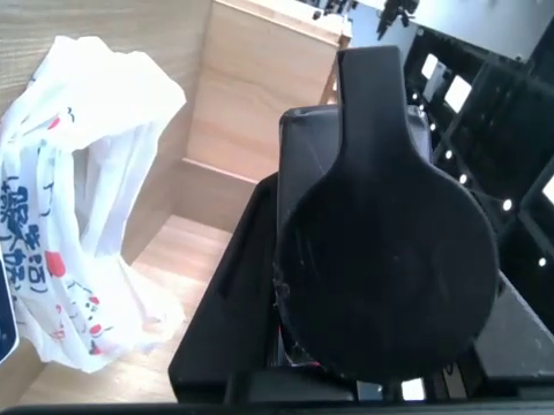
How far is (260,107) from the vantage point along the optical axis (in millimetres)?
749

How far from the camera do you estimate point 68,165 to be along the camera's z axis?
0.321 metres

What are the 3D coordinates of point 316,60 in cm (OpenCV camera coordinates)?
(7.6, -27.6, 70.0)

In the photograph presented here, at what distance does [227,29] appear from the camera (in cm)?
71.2

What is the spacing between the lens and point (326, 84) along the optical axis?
715 millimetres

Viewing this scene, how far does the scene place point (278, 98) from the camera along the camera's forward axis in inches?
28.97

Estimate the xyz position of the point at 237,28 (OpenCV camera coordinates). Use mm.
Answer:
(-73, -336, 708)

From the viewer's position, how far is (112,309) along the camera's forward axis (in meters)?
0.414

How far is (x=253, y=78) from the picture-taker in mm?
742

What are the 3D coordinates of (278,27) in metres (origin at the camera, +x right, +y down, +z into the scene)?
(0.005, -0.334, 0.695)

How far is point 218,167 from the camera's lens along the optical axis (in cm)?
80.4

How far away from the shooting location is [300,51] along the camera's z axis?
27.77 inches
